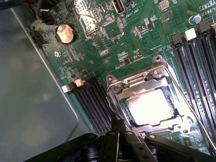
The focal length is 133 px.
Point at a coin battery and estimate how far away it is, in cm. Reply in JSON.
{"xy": [64, 34], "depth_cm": 14.5}
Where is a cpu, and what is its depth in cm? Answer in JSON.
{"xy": [154, 106], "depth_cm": 14.7}
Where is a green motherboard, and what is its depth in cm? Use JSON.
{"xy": [111, 51], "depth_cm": 14.4}
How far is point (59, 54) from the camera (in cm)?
16.0
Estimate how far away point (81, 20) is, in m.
0.140
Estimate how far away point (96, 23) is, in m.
0.137
